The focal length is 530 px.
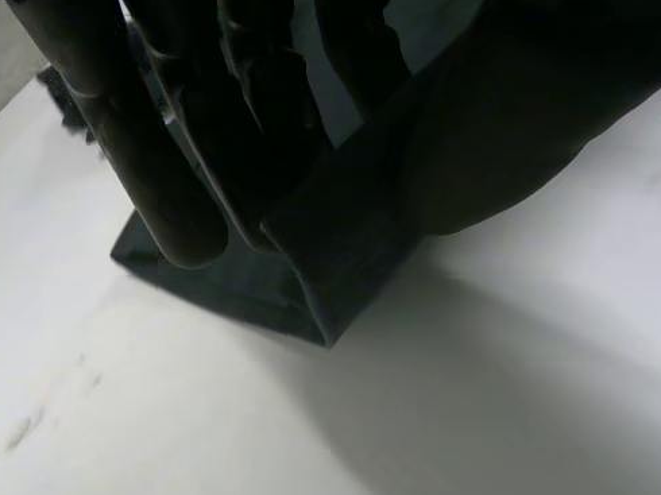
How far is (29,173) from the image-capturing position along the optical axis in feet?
1.781

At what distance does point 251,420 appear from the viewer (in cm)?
26.9

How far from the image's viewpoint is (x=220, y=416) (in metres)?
0.274

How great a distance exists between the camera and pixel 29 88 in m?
0.687
